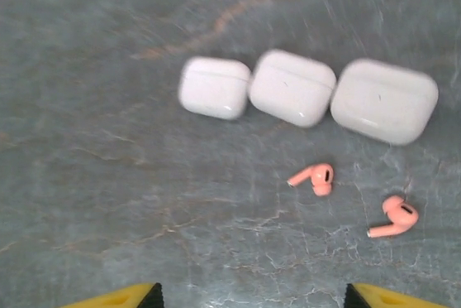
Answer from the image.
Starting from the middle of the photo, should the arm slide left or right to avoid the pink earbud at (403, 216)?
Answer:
left
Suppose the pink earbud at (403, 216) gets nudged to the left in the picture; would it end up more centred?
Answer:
yes
